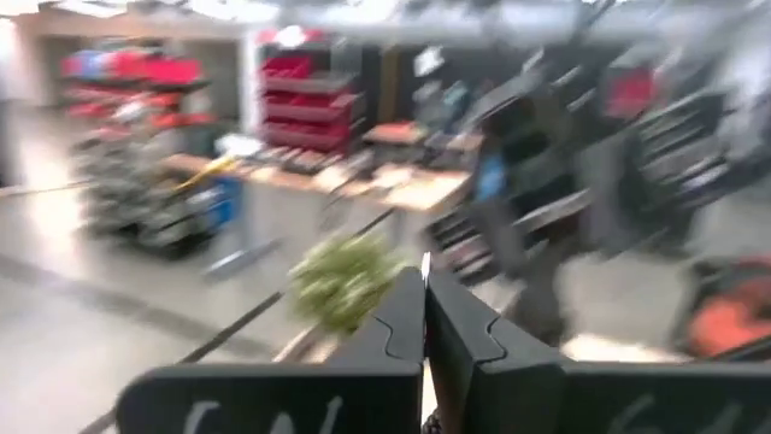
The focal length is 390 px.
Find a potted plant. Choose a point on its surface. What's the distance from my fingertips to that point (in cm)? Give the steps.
Where the fingertips would meet: pixel (424, 288), depth ~ 11.0 cm
Potted plant: pixel (343, 275), depth ~ 57.9 cm
Ahead = object depth - fingertip depth = 57.9 - 11.0 = 46.9 cm
Right of the fingertips ~ -7.6 cm
Down from the fingertips ~ 6.2 cm
Total distance = sqrt(ahead**2 + right**2 + down**2) = sqrt(46.9**2 + (-7.6)**2 + 6.2**2) = 47.9 cm
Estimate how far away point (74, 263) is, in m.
2.663
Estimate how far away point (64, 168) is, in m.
4.279
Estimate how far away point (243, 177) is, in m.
2.216
